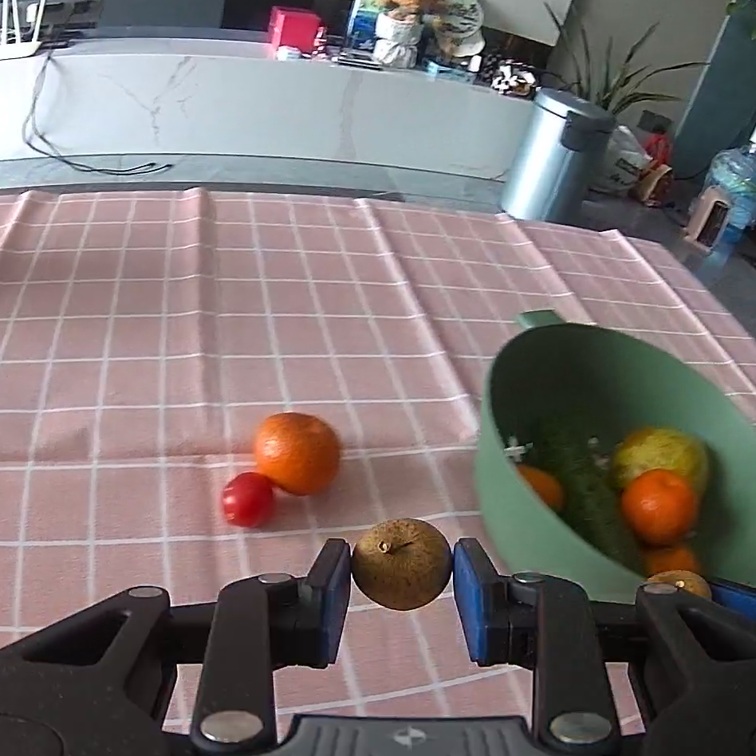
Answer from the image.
Shifting the green bowl at pixel 611,381 onto where the red tomato at pixel 247,500 is means going, along the camera's axes, 214 millimeters to the left, 64 millimeters down and 100 millimeters back.
With the green bowl at pixel 611,381 as the reference, the small brown round fruit at pixel 398,557 lies to the left in the picture.
Pushing the small brown round fruit at pixel 398,557 to the red tomato at pixel 247,500 moves it, in depth from the camera, farther
Vertical direction of the small brown round fruit at pixel 398,557 from the green bowl at pixel 611,381 in the frame: down
